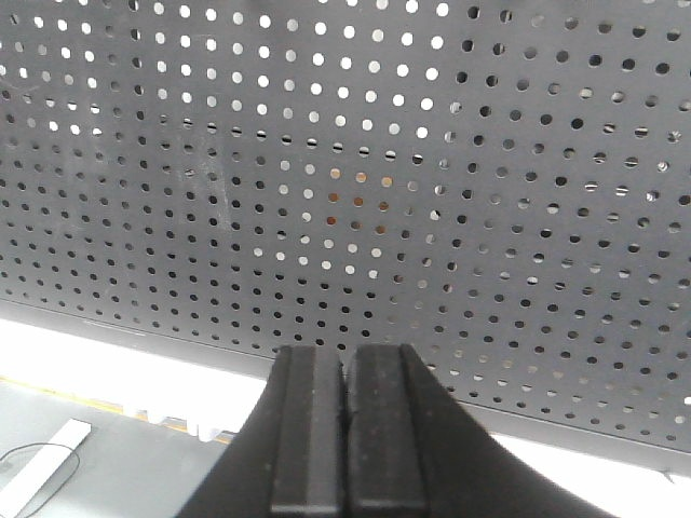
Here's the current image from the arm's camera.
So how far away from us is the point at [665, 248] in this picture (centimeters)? ~30.0 cm.
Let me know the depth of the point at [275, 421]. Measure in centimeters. ~8.4 cm.
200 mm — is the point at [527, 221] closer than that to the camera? No.
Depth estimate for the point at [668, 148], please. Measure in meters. ~0.280 m.
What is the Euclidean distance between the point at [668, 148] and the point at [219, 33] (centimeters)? ~25.0 cm.
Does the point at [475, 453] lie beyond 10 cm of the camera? No.
